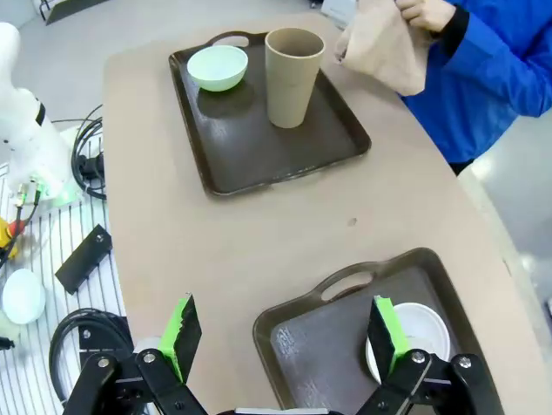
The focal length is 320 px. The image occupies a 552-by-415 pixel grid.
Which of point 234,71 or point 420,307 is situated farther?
point 234,71

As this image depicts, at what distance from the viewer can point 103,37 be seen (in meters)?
2.145

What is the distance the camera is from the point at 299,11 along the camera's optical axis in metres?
2.367

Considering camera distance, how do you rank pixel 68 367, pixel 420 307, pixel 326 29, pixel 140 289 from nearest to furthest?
pixel 420 307 → pixel 140 289 → pixel 68 367 → pixel 326 29

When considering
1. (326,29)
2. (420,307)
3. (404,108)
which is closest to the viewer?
(420,307)

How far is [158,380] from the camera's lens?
0.081 m

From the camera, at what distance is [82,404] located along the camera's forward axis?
0.064 meters

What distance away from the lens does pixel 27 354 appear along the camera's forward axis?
45.3 cm

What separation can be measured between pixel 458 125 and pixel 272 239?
0.490 m

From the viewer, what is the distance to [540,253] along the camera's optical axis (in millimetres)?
1470

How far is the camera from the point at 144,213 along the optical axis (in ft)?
1.508

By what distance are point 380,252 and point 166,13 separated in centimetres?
280.2

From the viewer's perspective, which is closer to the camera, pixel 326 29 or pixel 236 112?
pixel 236 112

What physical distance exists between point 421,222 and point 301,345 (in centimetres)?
27.3

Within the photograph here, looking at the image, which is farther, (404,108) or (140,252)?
(404,108)

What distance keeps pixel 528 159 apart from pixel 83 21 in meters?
4.120

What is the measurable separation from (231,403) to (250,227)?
0.246 metres

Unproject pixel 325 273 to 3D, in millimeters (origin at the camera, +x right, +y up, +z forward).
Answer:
(69, -92, 431)

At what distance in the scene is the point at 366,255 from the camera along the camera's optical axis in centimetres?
44.6

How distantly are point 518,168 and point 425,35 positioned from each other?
196.0cm

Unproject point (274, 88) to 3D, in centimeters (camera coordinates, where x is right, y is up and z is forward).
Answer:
(-0.2, 18.3, 46.3)

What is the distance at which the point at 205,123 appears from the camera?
0.542 m

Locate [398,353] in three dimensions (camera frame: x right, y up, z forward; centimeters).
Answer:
(4.2, -5.0, 9.5)
